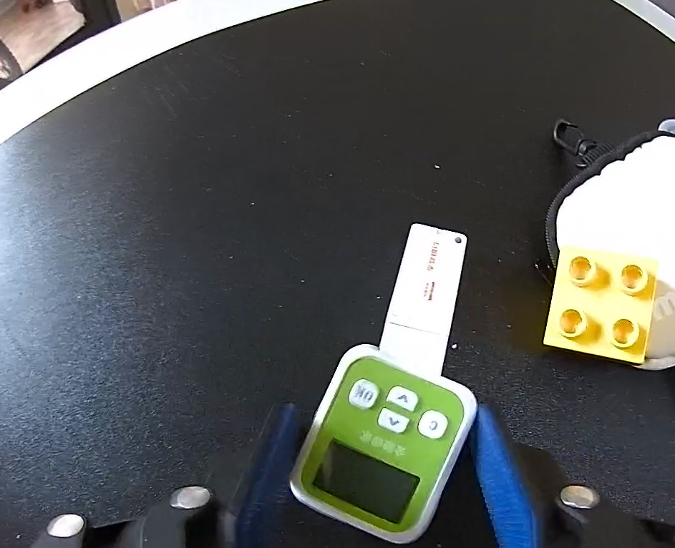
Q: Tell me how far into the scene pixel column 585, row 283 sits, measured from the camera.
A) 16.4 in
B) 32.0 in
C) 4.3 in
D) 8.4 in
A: C) 4.3 in
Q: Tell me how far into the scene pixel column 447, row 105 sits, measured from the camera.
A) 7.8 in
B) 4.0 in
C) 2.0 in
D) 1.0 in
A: A) 7.8 in
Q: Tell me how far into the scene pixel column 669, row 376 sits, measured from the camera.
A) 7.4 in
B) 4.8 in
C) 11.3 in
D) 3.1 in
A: B) 4.8 in
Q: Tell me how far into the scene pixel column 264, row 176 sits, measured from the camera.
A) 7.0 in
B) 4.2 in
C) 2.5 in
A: A) 7.0 in
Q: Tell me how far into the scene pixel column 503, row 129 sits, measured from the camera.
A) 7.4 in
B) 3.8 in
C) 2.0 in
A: A) 7.4 in
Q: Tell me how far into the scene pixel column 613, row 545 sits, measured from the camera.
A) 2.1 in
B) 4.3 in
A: A) 2.1 in
